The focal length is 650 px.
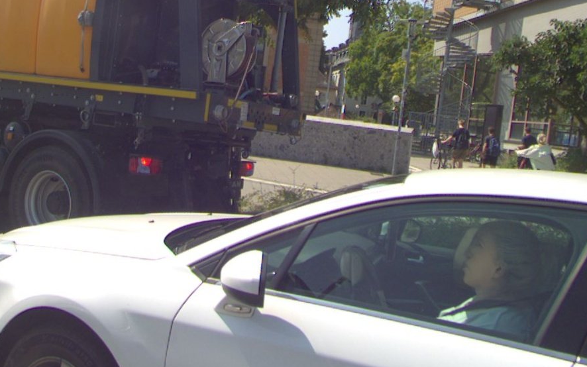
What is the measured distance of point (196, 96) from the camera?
520 centimetres

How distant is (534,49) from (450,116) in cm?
812

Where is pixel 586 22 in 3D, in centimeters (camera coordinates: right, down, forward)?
(1081, -592, 2612)

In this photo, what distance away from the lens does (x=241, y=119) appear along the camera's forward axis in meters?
5.75

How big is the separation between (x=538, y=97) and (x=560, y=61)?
14.1ft

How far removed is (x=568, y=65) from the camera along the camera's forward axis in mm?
24848

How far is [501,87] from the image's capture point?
3393 cm

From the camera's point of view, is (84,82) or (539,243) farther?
(84,82)

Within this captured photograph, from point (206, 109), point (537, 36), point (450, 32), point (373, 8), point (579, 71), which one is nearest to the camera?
point (206, 109)

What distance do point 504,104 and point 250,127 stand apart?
96.6 ft

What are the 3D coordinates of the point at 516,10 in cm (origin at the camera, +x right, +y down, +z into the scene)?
(1062, -814, 3315)

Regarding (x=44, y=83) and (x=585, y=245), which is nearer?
(x=585, y=245)

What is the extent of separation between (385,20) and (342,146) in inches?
462

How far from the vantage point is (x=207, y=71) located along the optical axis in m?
5.72

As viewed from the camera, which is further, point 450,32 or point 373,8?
point 450,32

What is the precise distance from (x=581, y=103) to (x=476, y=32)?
13472 mm

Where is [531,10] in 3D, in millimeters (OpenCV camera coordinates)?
(10790, -7742, 31685)

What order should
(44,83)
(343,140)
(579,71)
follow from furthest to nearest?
(579,71)
(343,140)
(44,83)

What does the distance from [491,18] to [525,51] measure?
10.4m

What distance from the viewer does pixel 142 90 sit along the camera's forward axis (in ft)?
17.7

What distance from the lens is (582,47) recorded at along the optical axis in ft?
82.0

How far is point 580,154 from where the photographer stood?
2617 cm

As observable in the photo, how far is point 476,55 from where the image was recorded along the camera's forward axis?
34.8m
